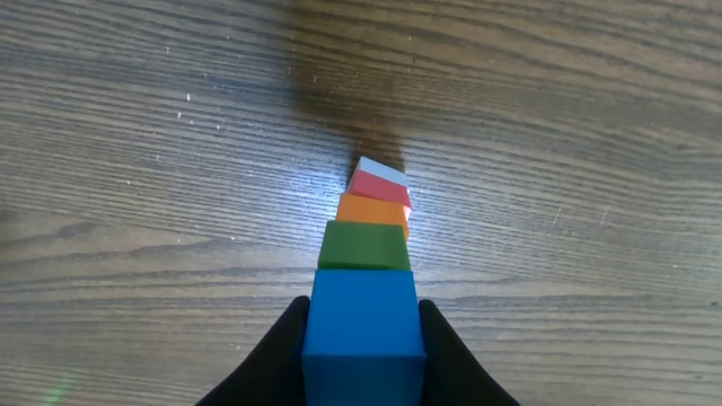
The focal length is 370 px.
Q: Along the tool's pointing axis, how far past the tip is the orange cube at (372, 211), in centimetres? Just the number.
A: 5.2
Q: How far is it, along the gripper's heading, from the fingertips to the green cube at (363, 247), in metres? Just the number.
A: 0.020
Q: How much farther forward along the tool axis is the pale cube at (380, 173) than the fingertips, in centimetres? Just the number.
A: 9.7
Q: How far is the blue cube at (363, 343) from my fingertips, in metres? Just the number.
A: 0.021
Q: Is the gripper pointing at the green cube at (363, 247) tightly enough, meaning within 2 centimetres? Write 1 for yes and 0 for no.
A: 1
